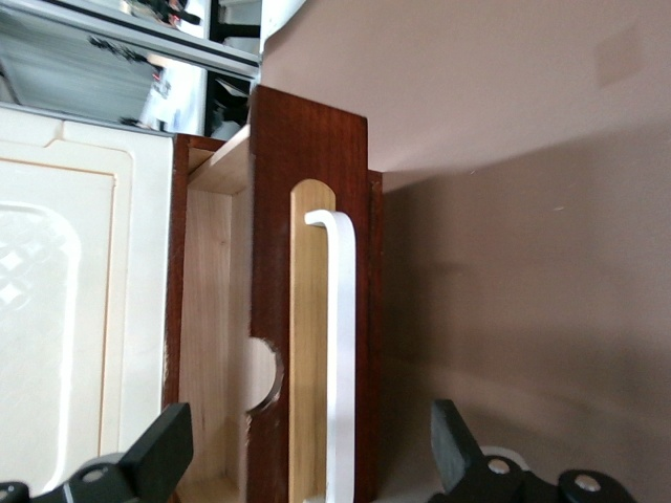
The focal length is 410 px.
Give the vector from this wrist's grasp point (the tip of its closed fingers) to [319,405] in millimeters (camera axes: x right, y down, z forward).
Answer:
(1, 32, 69)

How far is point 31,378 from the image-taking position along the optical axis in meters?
0.278

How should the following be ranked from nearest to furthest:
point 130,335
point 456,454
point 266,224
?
point 456,454 → point 266,224 → point 130,335

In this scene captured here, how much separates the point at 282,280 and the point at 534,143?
194mm

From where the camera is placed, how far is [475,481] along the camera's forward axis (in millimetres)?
99

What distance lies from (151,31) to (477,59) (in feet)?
2.112

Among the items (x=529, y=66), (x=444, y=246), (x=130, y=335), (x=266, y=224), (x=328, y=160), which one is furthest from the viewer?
(x=444, y=246)

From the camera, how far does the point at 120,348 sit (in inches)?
11.96

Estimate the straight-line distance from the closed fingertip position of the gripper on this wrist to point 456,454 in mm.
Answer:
67

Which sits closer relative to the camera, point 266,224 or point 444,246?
point 266,224

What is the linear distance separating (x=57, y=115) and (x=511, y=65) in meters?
0.327

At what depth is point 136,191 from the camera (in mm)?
311

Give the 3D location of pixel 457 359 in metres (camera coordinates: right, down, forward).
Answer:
(0.096, 0.083, 0.329)

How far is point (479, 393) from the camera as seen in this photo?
0.309 m

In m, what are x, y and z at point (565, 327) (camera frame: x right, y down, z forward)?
(0.142, 0.044, 0.254)

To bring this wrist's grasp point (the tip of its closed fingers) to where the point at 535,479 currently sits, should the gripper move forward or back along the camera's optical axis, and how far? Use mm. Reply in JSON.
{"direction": "back", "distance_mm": 62}

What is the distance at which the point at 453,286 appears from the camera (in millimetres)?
335

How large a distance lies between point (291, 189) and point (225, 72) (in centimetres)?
68.3

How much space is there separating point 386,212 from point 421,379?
0.166 m

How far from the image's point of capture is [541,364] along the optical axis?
0.267 meters

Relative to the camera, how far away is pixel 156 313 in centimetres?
31.7

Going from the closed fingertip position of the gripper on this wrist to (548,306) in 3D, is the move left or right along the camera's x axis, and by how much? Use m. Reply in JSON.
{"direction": "right", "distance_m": 0.149}

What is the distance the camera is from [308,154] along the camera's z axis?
0.243 meters

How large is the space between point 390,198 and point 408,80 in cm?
11.5

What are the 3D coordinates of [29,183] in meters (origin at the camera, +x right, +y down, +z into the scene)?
(-0.213, -0.051, 0.278)

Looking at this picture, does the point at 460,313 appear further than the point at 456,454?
Yes

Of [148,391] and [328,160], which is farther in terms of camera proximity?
[148,391]
